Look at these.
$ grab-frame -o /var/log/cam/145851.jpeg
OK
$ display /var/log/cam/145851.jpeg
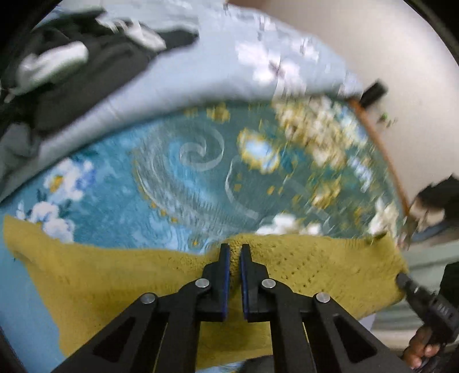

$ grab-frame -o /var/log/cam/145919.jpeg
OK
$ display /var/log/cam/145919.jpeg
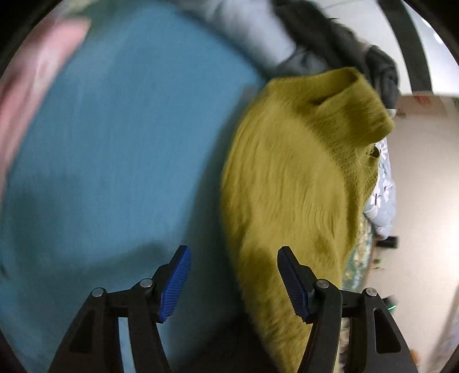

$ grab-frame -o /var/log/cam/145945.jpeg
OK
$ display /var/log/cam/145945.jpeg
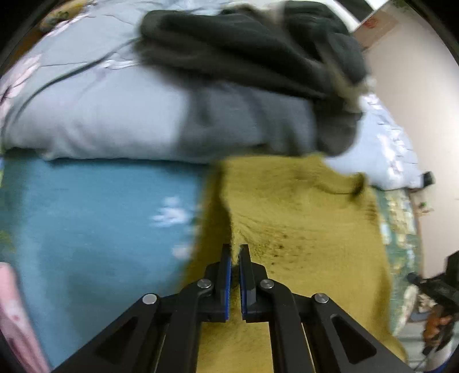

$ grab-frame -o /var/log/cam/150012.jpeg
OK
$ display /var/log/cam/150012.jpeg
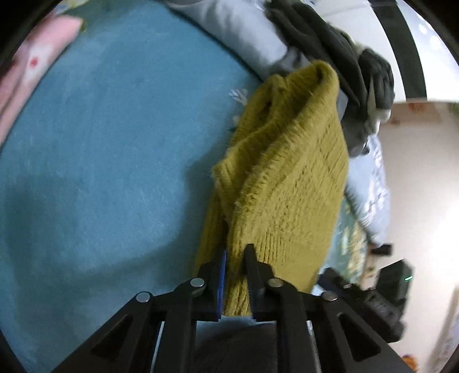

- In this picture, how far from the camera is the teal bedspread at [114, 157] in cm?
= 10.7
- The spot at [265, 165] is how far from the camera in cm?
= 11.6
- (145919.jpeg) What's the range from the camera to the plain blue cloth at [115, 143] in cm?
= 12.2
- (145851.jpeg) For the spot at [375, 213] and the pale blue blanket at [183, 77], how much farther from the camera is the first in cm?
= 17.4
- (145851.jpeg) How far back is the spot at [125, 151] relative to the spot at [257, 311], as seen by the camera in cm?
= 17.6
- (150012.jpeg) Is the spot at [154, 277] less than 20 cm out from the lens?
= Yes
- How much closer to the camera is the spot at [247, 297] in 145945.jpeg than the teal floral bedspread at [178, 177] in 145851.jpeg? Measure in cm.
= 19.2
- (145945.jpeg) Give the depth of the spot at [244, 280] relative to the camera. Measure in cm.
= 8.1
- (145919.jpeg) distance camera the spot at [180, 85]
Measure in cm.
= 15.7
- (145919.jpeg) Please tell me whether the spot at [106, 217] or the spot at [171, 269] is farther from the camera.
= spot at [106, 217]
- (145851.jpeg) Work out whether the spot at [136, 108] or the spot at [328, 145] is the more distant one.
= spot at [328, 145]
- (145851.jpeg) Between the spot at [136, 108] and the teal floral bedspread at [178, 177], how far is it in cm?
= 14.0
